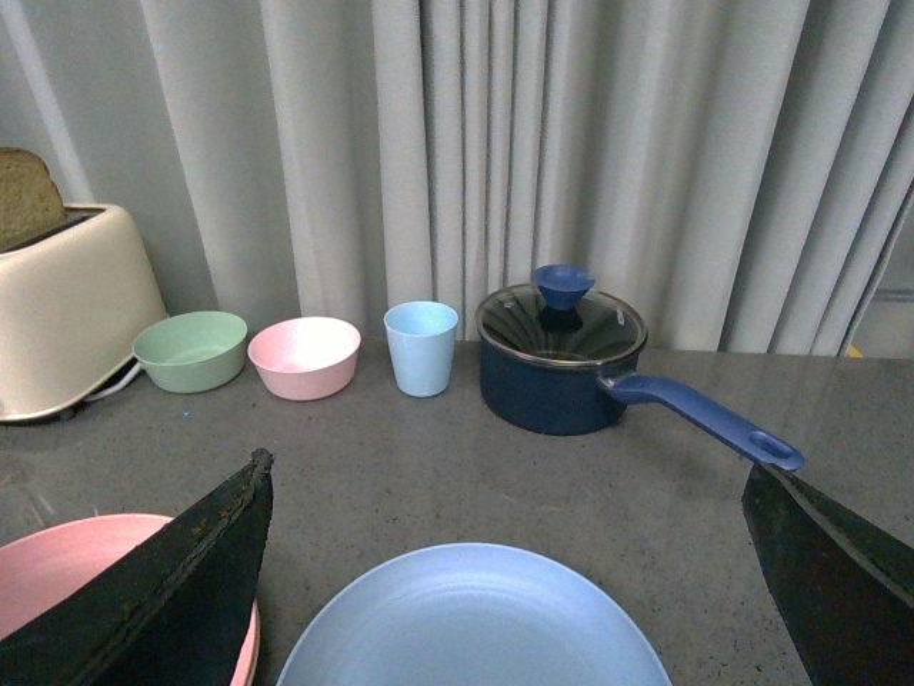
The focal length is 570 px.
The straight-line distance between the gripper tips and the light blue plate @ (471,622) is 31.1 cm.
Seen from the wrist camera, the pink plate @ (72,565) is offset from the fingertips by 27.5 cm left.
On the wrist cam picture, the pink plate @ (72,565) is away from where the fingers aim, vertically, by 25.4 cm down.
